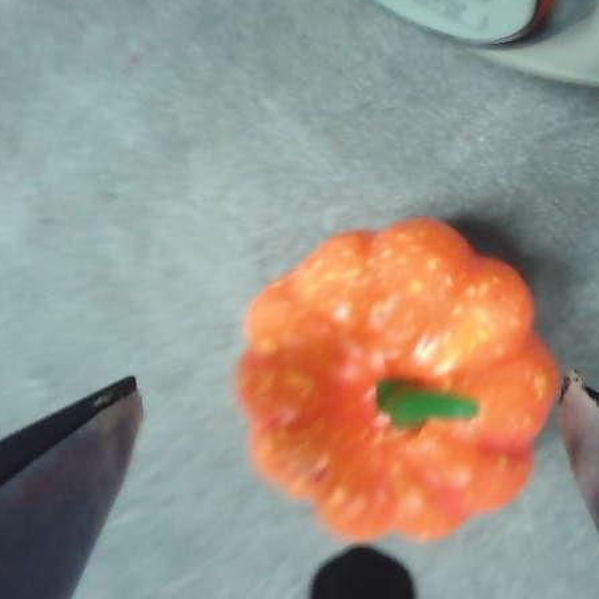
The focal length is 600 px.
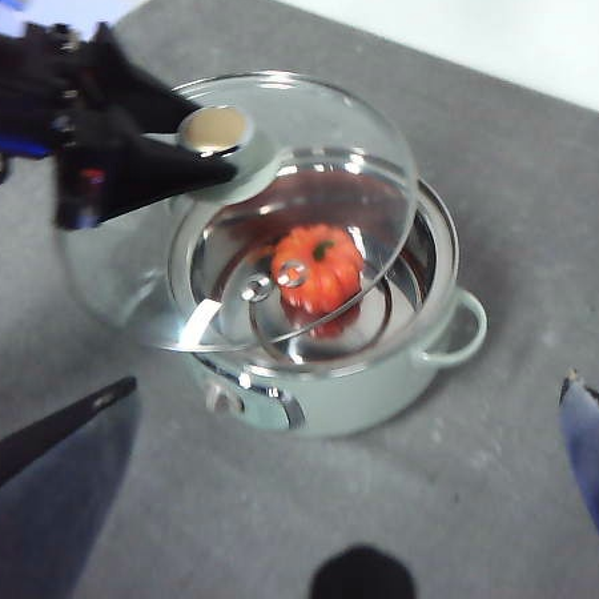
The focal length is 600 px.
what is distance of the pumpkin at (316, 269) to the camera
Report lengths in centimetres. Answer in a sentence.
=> Along the camera's viewing axis, the pumpkin at (316, 269) is 50.7 centimeters out.
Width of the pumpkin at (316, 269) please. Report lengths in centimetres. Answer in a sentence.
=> To grasp the pumpkin at (316, 269), the gripper must open about 7.5 centimeters.
